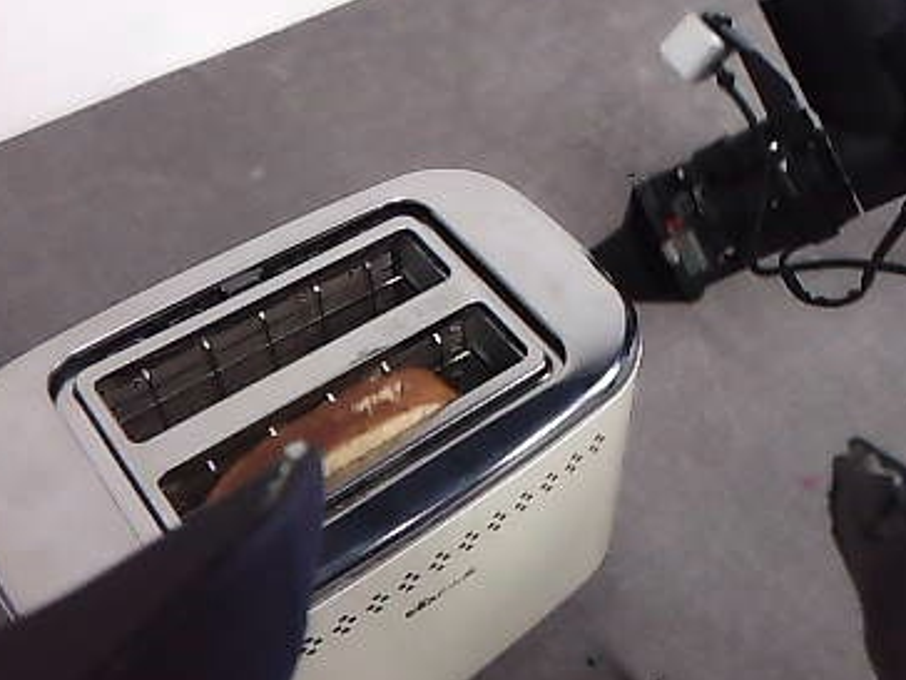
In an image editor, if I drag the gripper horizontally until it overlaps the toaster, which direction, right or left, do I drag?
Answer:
left
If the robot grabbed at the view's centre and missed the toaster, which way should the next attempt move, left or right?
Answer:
left
